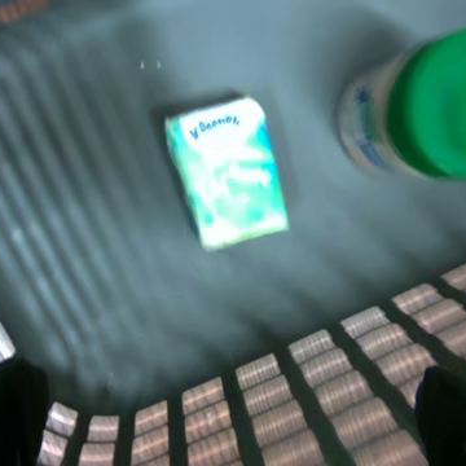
(1) How much is the width of the teal packet? Tell me briefly.
Solution: roughly 0.051 m
(2) In this picture, how far from the camera is the teal packet? Tell me briefly.
Solution: Approximately 0.228 m.
(3) Give an estimate of the overall length of the teal packet. Tell me briefly.
Solution: close to 0.074 m
